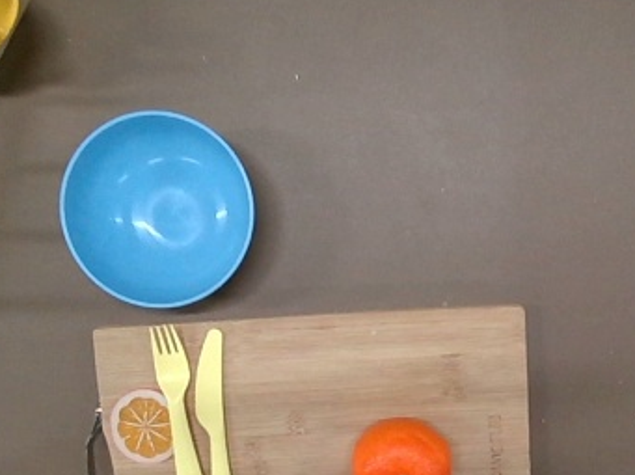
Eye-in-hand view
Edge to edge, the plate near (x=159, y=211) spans 13.2 cm.
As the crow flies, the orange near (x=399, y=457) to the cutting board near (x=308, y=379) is 9.9 cm.
